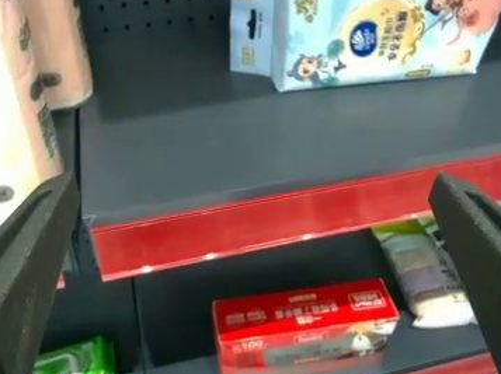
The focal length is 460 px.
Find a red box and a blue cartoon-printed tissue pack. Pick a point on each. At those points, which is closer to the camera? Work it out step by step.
Red box: at (308, 328), depth: about 58.9 cm
Blue cartoon-printed tissue pack: at (378, 10), depth: about 39.5 cm
Comparison: 39.5 < 58.9
Closer to the camera: blue cartoon-printed tissue pack
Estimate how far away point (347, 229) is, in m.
0.36
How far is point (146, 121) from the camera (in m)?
0.42
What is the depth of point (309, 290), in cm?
63.0
